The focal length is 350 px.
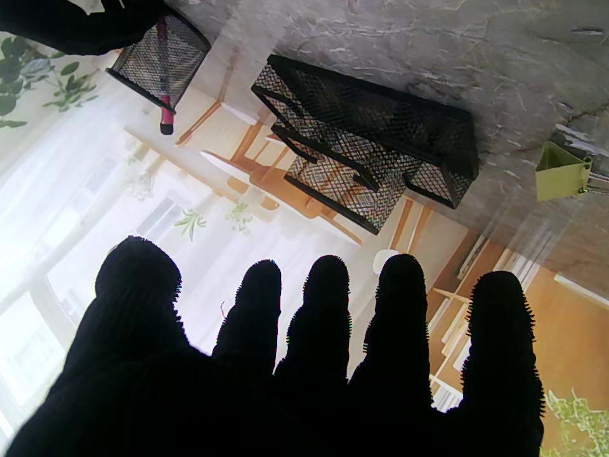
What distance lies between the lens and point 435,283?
52.1cm

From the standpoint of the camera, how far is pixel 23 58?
934 millimetres

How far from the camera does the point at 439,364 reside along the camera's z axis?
47.9cm

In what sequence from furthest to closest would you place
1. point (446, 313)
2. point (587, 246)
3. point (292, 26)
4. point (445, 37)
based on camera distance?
1. point (446, 313)
2. point (587, 246)
3. point (292, 26)
4. point (445, 37)

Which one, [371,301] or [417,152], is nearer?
[417,152]

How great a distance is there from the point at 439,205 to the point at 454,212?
2.4 centimetres

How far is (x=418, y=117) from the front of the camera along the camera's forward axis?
0.828 ft

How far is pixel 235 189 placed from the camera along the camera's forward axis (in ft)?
2.248

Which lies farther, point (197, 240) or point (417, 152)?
point (197, 240)

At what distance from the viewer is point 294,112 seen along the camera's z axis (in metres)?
0.311

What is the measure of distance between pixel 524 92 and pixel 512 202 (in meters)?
0.184

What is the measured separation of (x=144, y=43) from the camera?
1.381 ft

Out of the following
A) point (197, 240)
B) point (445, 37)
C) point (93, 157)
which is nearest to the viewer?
point (445, 37)

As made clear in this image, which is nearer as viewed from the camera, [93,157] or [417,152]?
[417,152]

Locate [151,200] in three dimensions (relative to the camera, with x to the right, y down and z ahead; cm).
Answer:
(-32.7, -5.9, 75.0)

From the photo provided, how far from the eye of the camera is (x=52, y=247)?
755mm

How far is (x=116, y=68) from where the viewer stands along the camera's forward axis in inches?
16.59

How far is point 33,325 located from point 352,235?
2.114 feet

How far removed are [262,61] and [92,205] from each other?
0.598 meters

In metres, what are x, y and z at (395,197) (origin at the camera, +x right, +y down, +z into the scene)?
(0.089, -0.030, 0.336)

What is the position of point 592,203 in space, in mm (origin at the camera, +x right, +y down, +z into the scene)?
(212, -18, 248)

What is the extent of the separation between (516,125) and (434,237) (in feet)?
1.157

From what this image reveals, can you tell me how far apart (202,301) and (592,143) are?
1.846 feet
